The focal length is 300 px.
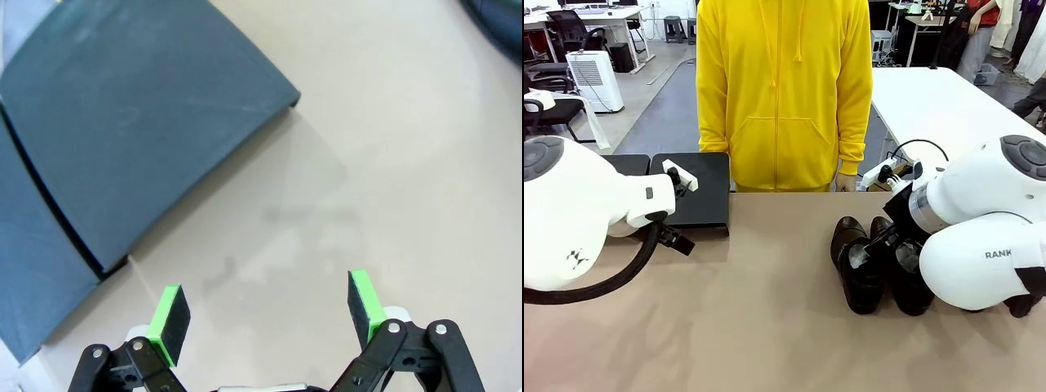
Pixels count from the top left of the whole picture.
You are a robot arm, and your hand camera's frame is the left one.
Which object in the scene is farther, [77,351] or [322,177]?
[77,351]

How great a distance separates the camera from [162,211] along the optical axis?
0.217m

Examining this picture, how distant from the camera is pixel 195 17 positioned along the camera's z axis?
20.4 centimetres

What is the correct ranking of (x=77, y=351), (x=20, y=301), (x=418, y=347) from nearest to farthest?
(x=418, y=347)
(x=20, y=301)
(x=77, y=351)

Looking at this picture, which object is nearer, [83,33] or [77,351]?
[83,33]

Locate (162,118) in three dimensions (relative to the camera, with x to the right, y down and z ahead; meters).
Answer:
(-0.077, -0.063, 0.212)

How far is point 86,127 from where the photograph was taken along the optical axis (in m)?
0.212

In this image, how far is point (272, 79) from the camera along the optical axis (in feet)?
0.680

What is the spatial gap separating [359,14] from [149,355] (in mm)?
349

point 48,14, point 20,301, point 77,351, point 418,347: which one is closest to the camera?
point 418,347

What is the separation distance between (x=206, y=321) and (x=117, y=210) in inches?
5.21

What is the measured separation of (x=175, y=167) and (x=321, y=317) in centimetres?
17.7

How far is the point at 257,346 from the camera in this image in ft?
0.828

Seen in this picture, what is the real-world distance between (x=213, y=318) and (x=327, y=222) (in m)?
0.139

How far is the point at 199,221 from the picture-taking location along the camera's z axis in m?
0.275

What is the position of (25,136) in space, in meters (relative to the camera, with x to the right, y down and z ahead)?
(-0.225, -0.061, 0.210)

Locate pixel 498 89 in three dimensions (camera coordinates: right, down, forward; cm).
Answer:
(25.9, -12.3, 23.7)

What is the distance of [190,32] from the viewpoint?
0.673 feet

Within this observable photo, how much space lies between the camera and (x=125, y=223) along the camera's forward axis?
218 mm

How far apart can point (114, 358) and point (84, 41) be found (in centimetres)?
25.6

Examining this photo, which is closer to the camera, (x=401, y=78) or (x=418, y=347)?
(x=418, y=347)

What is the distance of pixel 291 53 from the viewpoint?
278mm

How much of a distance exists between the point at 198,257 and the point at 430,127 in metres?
0.255
